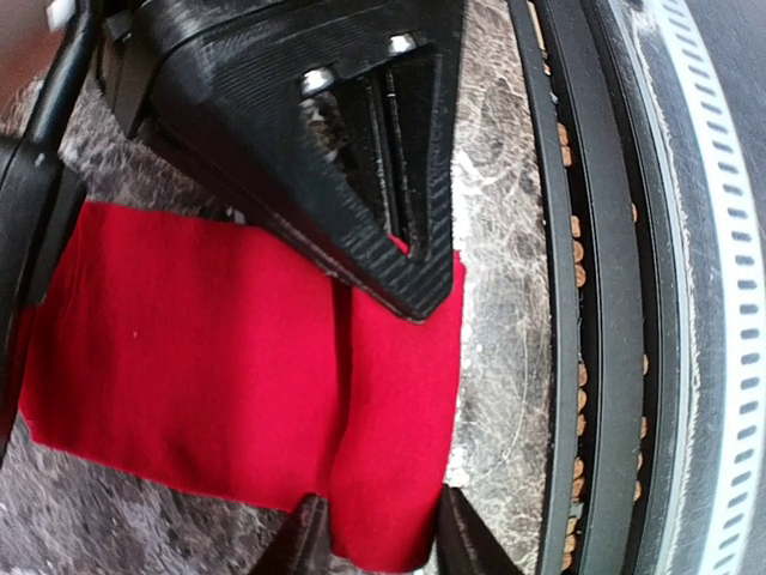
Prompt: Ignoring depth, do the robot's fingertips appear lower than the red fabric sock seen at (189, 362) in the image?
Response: Yes

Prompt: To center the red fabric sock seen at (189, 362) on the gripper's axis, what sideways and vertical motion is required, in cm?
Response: Left by 5.4 cm, up by 2.2 cm

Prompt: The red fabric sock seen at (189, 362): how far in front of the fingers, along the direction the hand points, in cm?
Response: 2.7 cm

